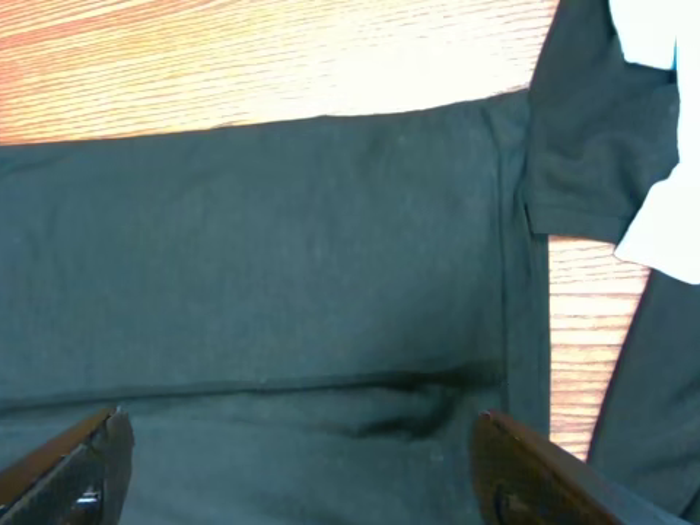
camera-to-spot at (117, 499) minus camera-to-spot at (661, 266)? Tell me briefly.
-17.6 centimetres, approximately.
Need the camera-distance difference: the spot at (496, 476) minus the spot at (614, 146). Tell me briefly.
Close to -17.0 centimetres.
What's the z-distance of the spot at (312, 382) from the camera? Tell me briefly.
29.3 centimetres.
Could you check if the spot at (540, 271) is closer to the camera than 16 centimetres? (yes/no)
No
